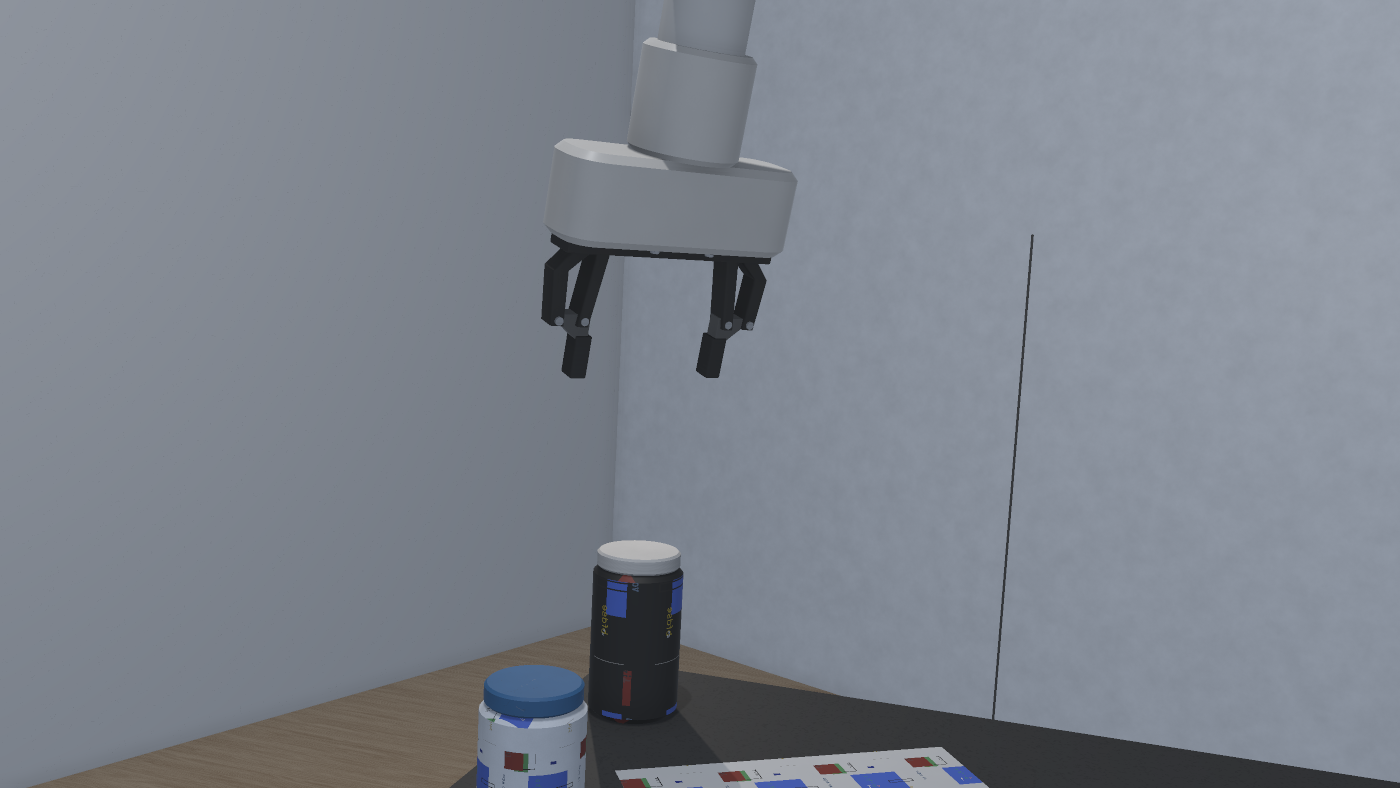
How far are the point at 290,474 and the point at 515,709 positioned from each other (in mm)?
2712

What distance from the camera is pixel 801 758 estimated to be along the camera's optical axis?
1.061m

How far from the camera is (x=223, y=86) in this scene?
311.0 centimetres

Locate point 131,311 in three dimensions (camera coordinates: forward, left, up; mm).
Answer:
(2997, 1376, 200)

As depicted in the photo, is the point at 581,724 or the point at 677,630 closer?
the point at 581,724

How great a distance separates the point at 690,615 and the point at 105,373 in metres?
2.023

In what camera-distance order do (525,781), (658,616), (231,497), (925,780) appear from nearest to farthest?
(525,781) → (925,780) → (658,616) → (231,497)

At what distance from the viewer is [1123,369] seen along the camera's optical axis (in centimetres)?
319.1

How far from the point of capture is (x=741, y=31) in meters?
0.625

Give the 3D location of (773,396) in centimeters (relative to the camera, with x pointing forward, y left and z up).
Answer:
(391.7, -23.3, -0.8)

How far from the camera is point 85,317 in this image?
9.563 ft

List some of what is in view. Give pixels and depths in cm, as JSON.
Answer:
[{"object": "jar", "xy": [532, 729], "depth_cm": 85.6}]

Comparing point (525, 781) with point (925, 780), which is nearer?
point (525, 781)

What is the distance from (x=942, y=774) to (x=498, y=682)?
39.9 cm

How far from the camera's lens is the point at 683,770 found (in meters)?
1.025

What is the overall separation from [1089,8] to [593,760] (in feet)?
9.008

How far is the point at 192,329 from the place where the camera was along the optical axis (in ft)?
10.239

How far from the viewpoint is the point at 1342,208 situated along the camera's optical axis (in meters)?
2.842
